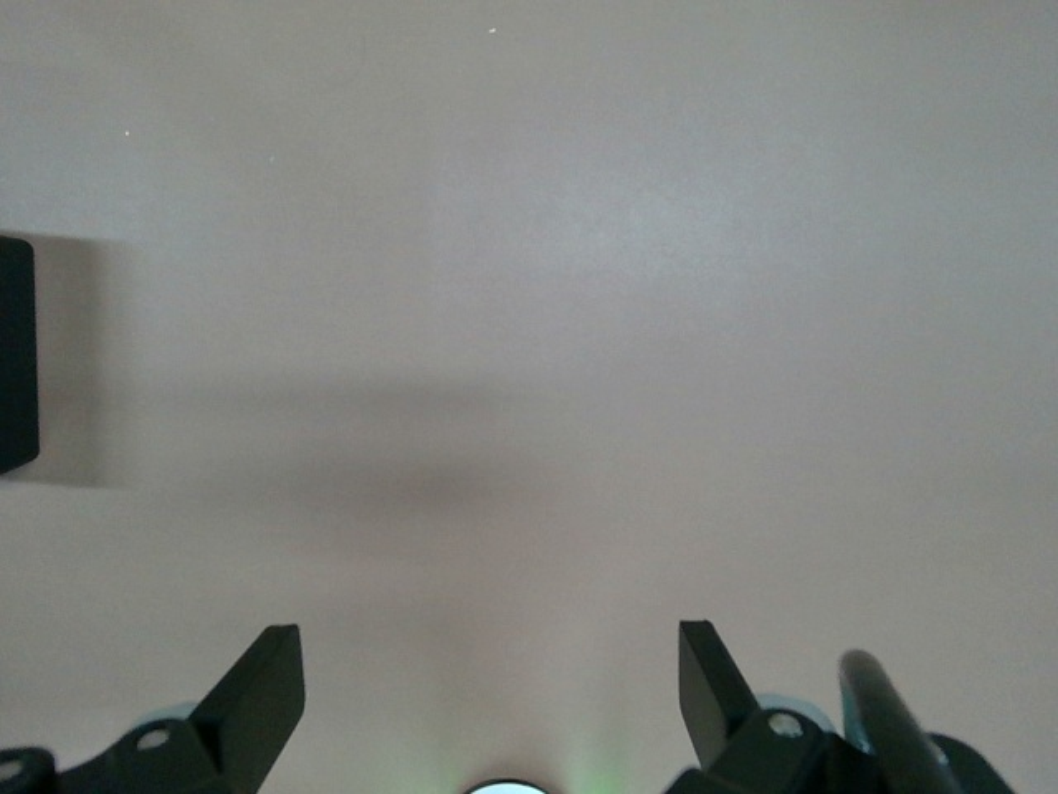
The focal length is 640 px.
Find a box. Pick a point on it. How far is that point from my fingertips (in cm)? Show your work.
Where the fingertips would meet: pixel (491, 632), depth ≈ 16.4 cm
Box: pixel (14, 356), depth ≈ 60.3 cm
Forward = object depth - fingertip depth = 60.3 - 16.4 = 43.9 cm
Right of the fingertips ≈ -48.4 cm
Down from the fingertips ≈ -10.1 cm
Straight-line distance = √(forward² + right² + down²) = √(43.9² + (-48.4)² + (-10.1)²) = 66.1 cm
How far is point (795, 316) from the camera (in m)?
0.635
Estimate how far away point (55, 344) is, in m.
0.640
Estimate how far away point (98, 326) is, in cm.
63.7
